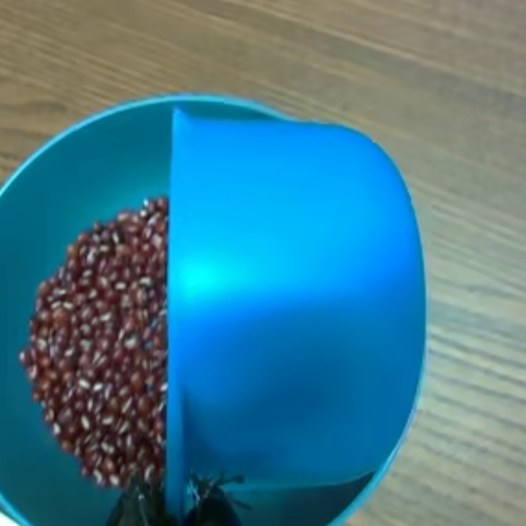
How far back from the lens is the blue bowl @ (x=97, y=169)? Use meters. I'd estimate 0.243 m.
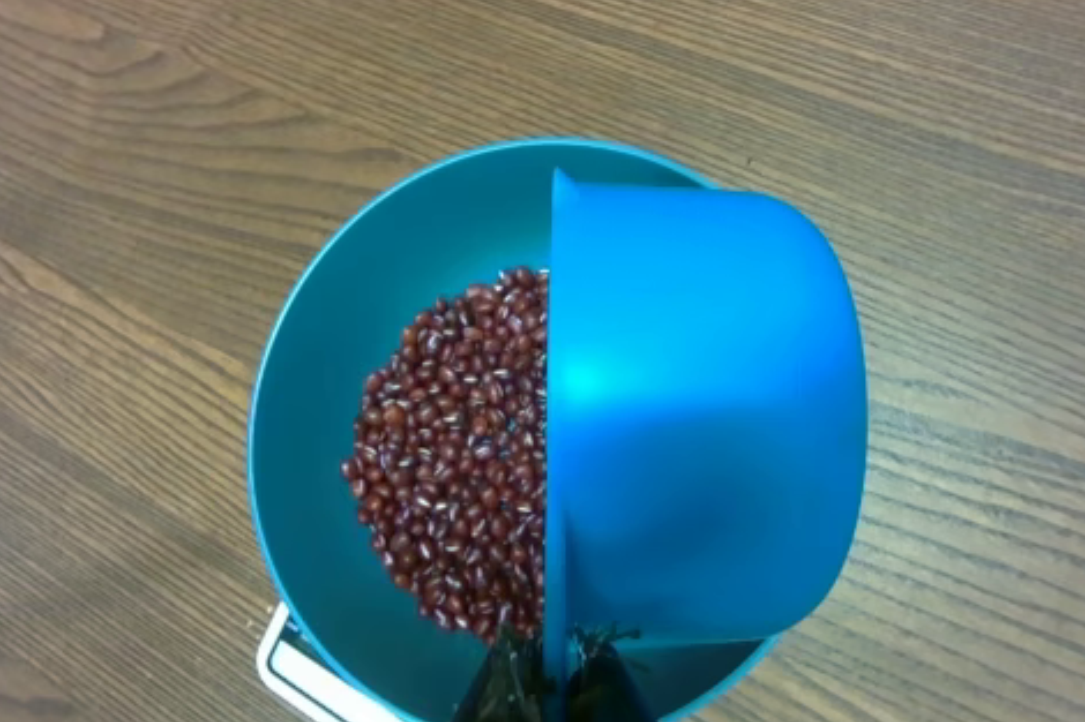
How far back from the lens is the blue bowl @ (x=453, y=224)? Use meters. I'd estimate 0.241 m.
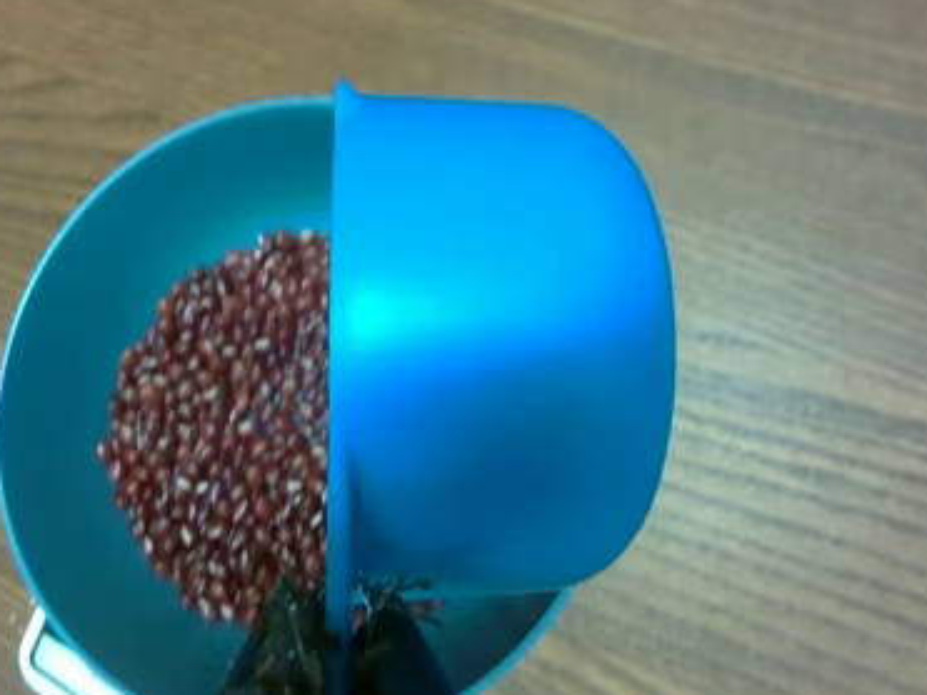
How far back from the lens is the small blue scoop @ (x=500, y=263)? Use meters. I'd estimate 0.102 m.
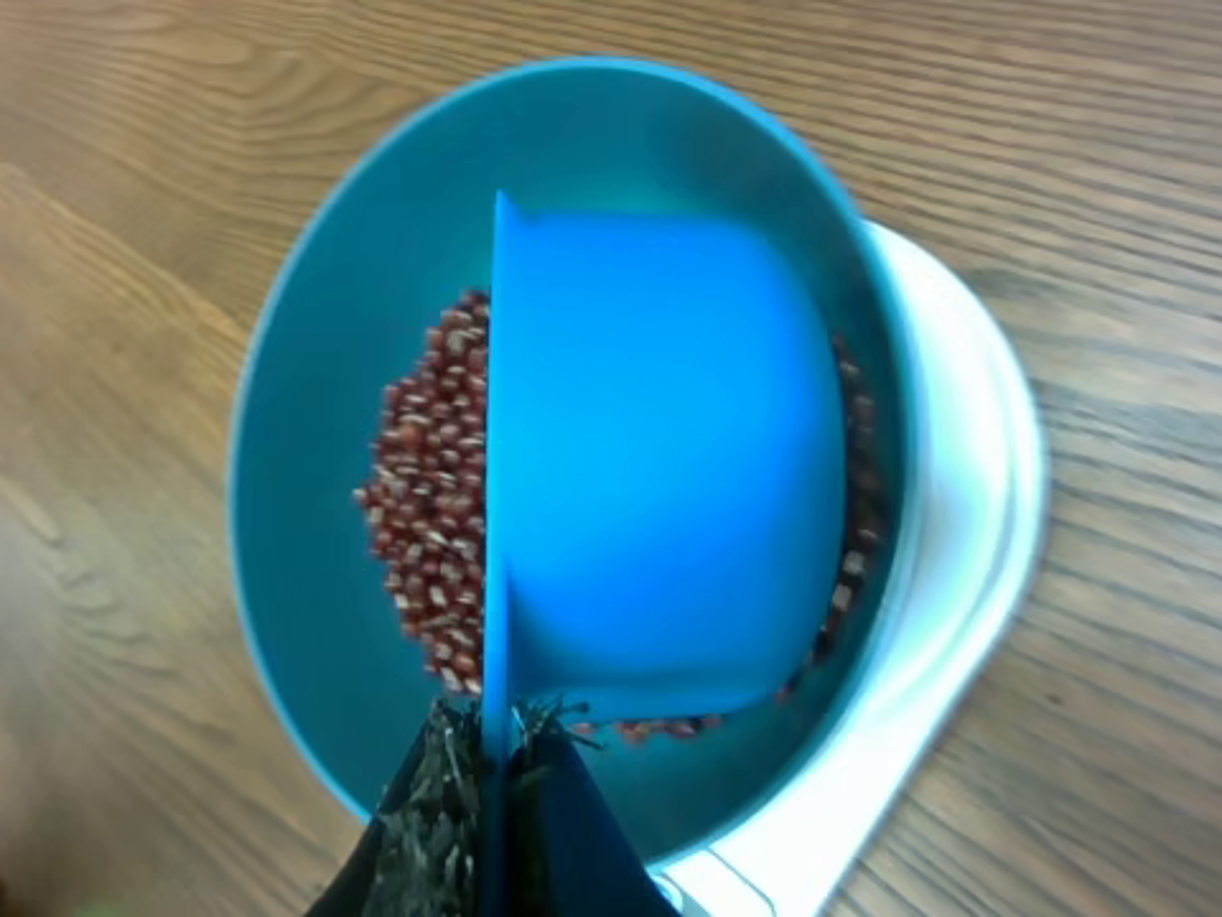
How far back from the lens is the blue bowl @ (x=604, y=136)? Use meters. I'd estimate 0.185 m.
